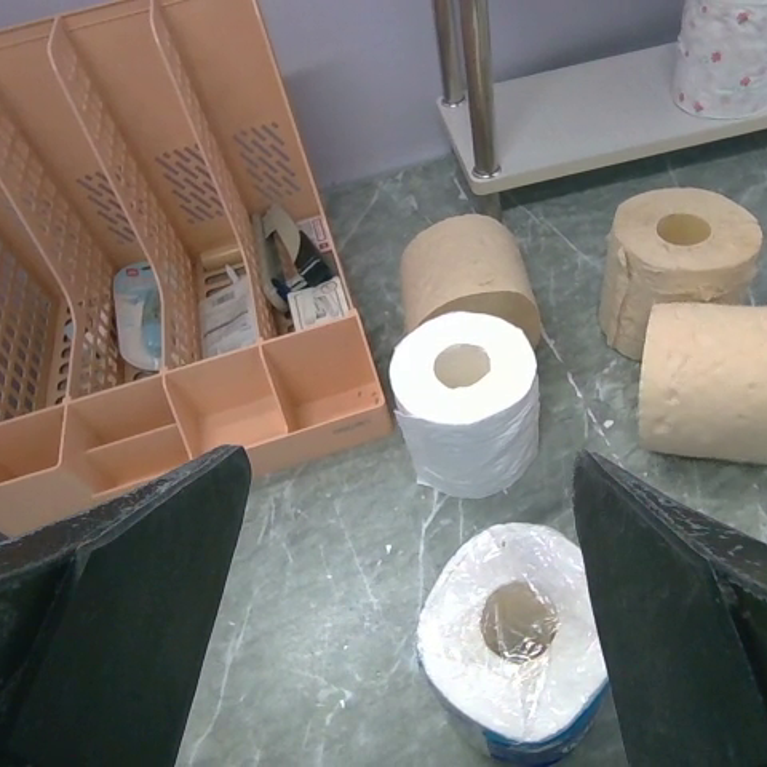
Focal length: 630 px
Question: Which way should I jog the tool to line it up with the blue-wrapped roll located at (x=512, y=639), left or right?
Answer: right

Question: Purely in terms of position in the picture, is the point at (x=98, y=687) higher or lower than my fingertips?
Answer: lower

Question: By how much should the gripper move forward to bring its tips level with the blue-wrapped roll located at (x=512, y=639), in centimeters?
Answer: 2.6

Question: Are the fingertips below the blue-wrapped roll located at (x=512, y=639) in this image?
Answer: no

